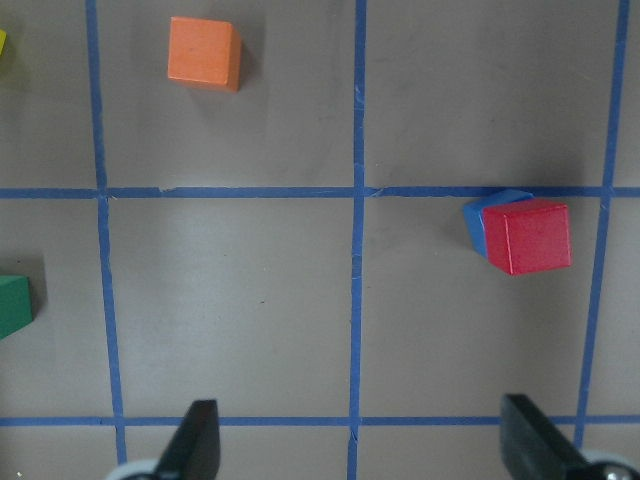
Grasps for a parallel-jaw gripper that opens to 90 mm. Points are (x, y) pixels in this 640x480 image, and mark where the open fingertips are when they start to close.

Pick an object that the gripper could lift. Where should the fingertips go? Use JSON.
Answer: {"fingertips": [[487, 267], [558, 199]]}

